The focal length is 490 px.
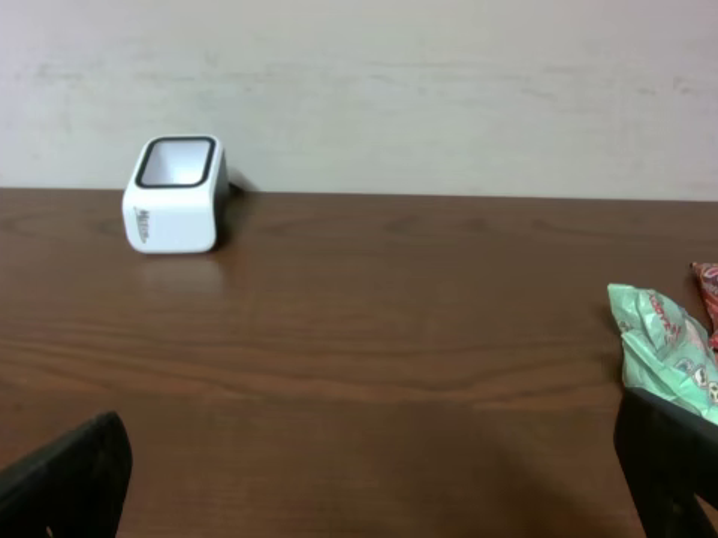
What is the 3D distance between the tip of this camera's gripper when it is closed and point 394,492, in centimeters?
19.2

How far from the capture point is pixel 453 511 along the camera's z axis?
25.6 centimetres

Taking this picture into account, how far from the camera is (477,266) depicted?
46.7 cm

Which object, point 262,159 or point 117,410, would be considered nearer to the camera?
point 117,410

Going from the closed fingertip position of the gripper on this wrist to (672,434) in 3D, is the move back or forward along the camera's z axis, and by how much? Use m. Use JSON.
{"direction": "back", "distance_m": 0.017}

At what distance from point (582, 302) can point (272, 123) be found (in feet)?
1.254

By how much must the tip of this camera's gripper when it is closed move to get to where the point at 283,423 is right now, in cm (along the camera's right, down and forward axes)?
(-4.7, 6.3, 21.0)

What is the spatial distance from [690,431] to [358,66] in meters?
0.514

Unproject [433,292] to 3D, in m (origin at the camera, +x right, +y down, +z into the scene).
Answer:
(0.065, 0.020, 0.429)

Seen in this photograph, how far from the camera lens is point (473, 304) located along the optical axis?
1.358 ft

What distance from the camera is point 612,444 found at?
0.291 meters

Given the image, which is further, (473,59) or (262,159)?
(262,159)

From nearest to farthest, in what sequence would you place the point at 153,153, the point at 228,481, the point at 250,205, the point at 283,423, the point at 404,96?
the point at 228,481
the point at 283,423
the point at 153,153
the point at 404,96
the point at 250,205

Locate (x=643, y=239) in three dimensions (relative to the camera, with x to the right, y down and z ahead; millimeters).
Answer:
(302, -31, 512)

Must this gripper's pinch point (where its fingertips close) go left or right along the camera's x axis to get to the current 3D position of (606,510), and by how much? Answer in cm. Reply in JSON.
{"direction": "right", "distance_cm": 13.2}

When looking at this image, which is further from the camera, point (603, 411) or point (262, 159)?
point (262, 159)

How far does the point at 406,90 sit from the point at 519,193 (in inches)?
7.34

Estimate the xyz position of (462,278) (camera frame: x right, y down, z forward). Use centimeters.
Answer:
(9.6, 0.9, 44.8)

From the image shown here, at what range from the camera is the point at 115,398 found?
0.322 metres

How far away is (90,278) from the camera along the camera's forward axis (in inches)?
17.59

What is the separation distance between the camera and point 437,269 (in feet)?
1.513

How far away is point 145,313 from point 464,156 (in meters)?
0.384

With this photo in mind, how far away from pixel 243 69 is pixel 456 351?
15.20 inches

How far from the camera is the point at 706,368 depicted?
289 mm

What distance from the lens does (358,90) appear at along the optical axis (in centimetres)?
53.7

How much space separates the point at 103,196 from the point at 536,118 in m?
0.528

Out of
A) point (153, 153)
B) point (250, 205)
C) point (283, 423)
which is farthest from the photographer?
point (250, 205)
